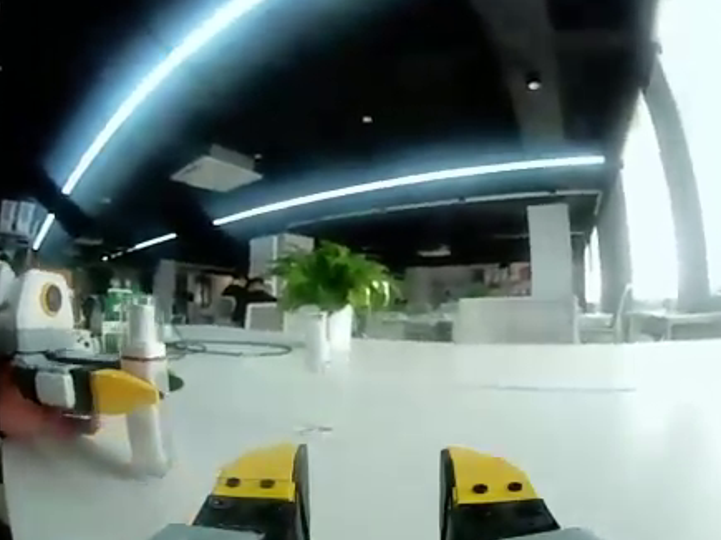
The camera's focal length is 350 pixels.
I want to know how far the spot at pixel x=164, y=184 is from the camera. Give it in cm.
406 cm
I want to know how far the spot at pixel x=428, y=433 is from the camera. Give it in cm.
32 cm
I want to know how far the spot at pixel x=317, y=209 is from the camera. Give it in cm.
505 cm
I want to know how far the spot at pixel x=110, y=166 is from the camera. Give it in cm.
345 cm
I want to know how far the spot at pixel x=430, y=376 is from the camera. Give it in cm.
60 cm
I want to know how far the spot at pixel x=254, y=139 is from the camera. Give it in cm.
342 cm
